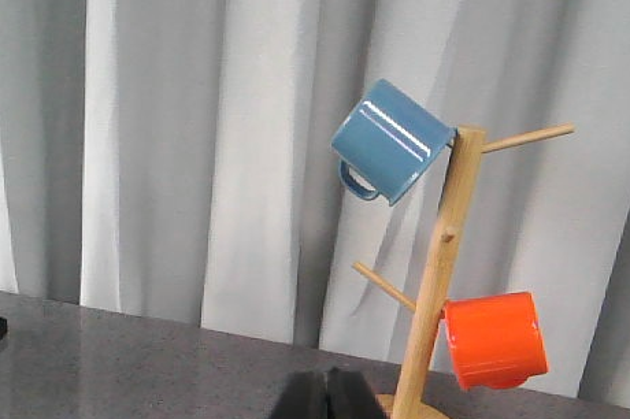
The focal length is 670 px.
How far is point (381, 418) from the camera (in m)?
0.094
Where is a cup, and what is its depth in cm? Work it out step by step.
Position in the image: (389, 140)
Edge pixels: (348, 115), (420, 174)
Size in the image = sqrt((420 - 348)**2 + (174 - 115)**2) = 93 px
Physical size ~ 6.7 cm
Distance from the camera = focal length * physical size / size in the image = 670 * 6.7 / 93 = 48.3 cm
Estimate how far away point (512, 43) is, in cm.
60.5
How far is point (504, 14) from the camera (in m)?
0.589
